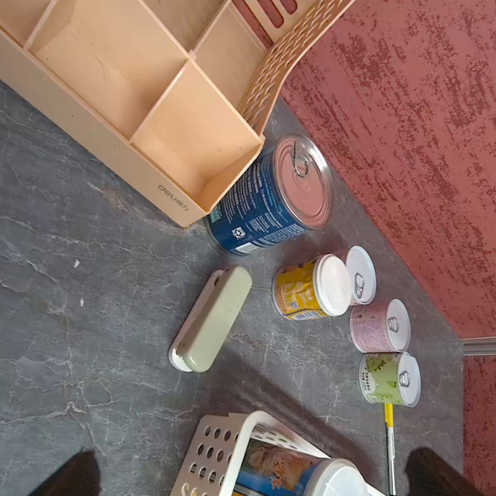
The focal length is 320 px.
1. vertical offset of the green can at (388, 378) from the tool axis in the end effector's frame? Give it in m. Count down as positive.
0.240
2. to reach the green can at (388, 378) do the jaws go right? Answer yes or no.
yes
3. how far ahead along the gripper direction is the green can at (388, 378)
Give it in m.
0.297
